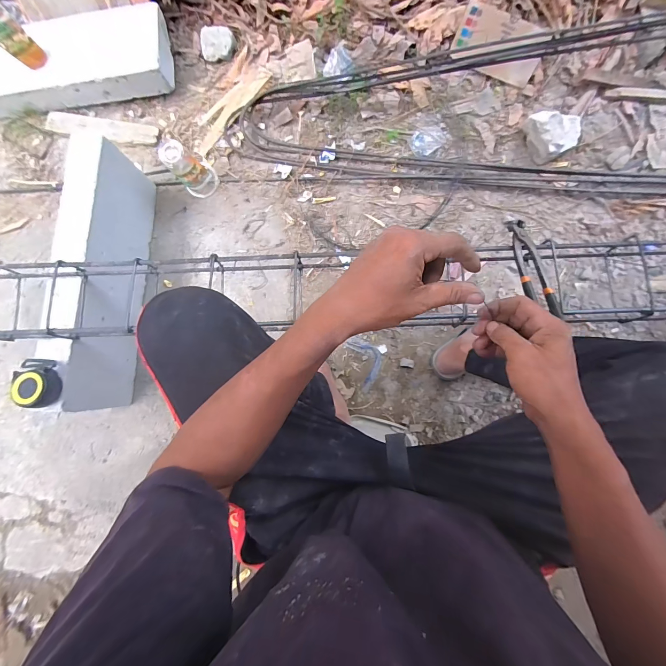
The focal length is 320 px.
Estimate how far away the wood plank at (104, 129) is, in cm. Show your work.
Opposite edges: (45, 121), (159, 137)
Actual size ≈ 32.9 cm
Apparent size = √((159 - 45)² + (137 - 121)²) = 115 px
Depth = focal length · actual size / apparent size = 320 · 32.9 / 115 = 91.5 cm
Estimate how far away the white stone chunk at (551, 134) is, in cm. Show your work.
Opposite edges: (522, 128), (581, 128)
Actual size ≈ 15.3 cm
Apparent size = 581 - 522 = 59 px
Depth = focal length · actual size / apparent size = 320 · 15.3 / 59 = 83.0 cm
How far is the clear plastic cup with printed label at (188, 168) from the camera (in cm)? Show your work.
Opposite edges: (162, 143), (213, 194)
Actual size ≈ 17.8 cm
Apparent size = √((213 - 162)² + (194 - 143)²) = 72 px
Depth = focal length · actual size / apparent size = 320 · 17.8 / 72 = 79.1 cm
